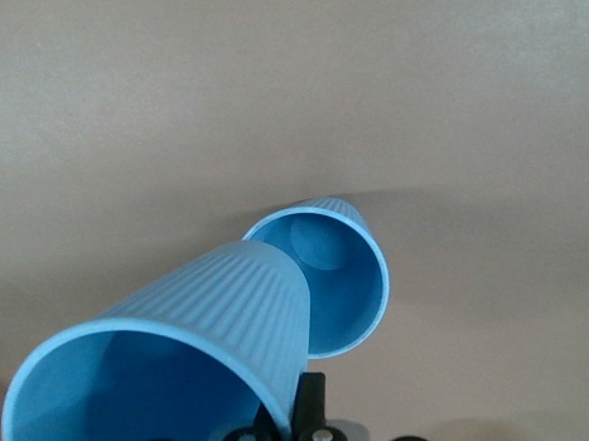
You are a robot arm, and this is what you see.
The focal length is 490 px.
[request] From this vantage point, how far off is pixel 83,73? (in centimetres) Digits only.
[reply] 35.9
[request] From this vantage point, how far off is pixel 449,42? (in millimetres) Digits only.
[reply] 311
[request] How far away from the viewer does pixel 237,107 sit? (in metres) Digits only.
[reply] 0.345
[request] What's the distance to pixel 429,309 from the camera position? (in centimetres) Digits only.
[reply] 35.7
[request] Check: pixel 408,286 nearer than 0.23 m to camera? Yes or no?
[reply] No
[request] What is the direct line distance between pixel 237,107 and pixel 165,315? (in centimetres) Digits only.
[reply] 24.0
